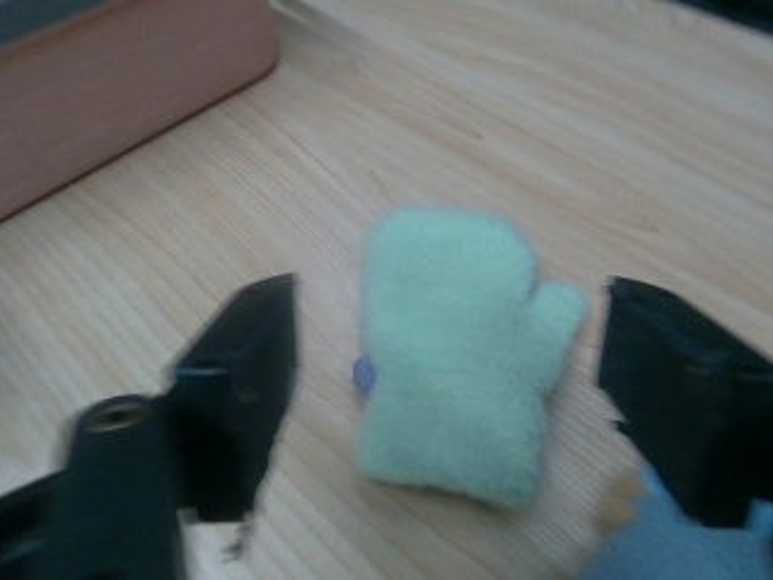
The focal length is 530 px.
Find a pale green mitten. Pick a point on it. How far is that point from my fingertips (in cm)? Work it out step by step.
Where the fingertips would meet: pixel (439, 320), depth ≈ 11.2 cm
Pale green mitten: pixel (467, 332), depth ≈ 18.6 cm
Forward = object depth - fingertip depth = 18.6 - 11.2 = 7.4 cm
Right of the fingertips ≈ 1.6 cm
Down from the fingertips ≈ 0.9 cm
Distance = √(forward² + right² + down²) = √(7.4² + 1.6² + 0.9²) = 7.6 cm
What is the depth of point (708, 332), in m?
0.077
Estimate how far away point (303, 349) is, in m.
0.207
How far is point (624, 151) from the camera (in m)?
0.266
